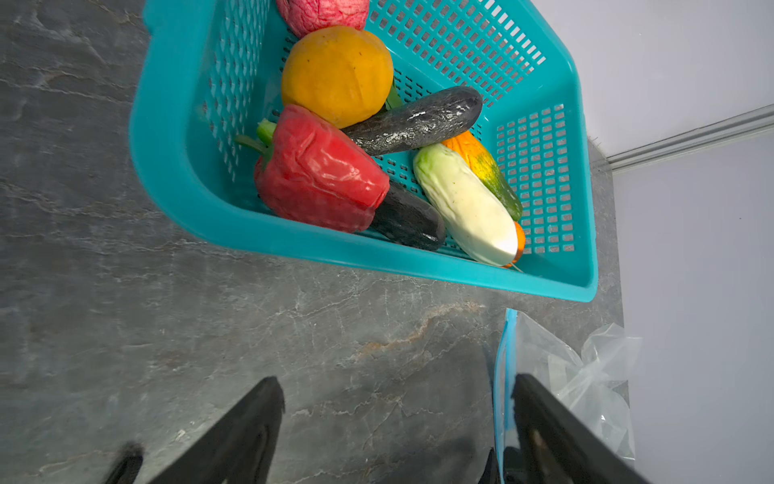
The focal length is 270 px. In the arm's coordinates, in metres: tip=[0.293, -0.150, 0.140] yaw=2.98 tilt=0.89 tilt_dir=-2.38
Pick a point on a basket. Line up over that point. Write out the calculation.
Basket: at (208, 89)
Where the gripper would land: (283, 347)
Error right in the image ≈ -0.062 m
Error up in the image ≈ 0.106 m
Image right, in the arm's axes = (cos(yaw), sin(yaw)) = (cos(2.98), sin(2.98)) = (-0.987, 0.161)
Image up, in the arm's axes = (-sin(yaw), cos(yaw)) = (-0.161, -0.987)
Move = error right × image right + error up × image up = -0.062 × (-0.987, 0.161) + 0.106 × (-0.161, -0.987) = (0.044, -0.115) m
Target = tip + move = (0.293, -0.150) + (0.044, -0.115) = (0.337, -0.265) m
Distance to move = √(0.044² + (-0.115)²) = 0.123 m
Lined up already (within 0.02 m)? 0.123 ≥ 0.02, so no
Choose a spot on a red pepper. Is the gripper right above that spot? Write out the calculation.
Red pepper: at (321, 184)
Where the gripper would land: (283, 347)
Error right in the image ≈ -0.008 m, ignoring height (the point only appears right of the landing spot because of the viewpoint)
Error up in the image ≈ 0.087 m
Image right, in the arm's axes = (cos(yaw), sin(yaw)) = (cos(2.98), sin(2.98)) = (-0.987, 0.161)
Image up, in the arm's axes = (-sin(yaw), cos(yaw)) = (-0.161, -0.987)
Move = error right × image right + error up × image up = -0.008 × (-0.987, 0.161) + 0.087 × (-0.161, -0.987) = (-0.006, -0.087) m
Target = tip + move = (0.293, -0.150) + (-0.006, -0.087) = (0.287, -0.237) m
Distance to move = √((-0.006)² + (-0.087)²) = 0.087 m
Lined up (within 0.02 m)? 0.087 ≥ 0.02, so no
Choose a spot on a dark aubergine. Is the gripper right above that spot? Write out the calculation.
Dark aubergine: at (439, 116)
Where the gripper would land: (283, 347)
Error right in the image ≈ 0.100 m
Error up in the image ≈ 0.174 m
Image right, in the arm's axes = (cos(yaw), sin(yaw)) = (cos(2.98), sin(2.98)) = (-0.987, 0.161)
Image up, in the arm's axes = (-sin(yaw), cos(yaw)) = (-0.161, -0.987)
Move = error right × image right + error up × image up = 0.100 × (-0.987, 0.161) + 0.174 × (-0.161, -0.987) = (-0.127, -0.156) m
Target = tip + move = (0.293, -0.150) + (-0.127, -0.156) = (0.166, -0.306) m
Distance to move = √((-0.127)² + (-0.156)²) = 0.201 m
Lined up (within 0.02 m)? 0.201 ≥ 0.02, so no
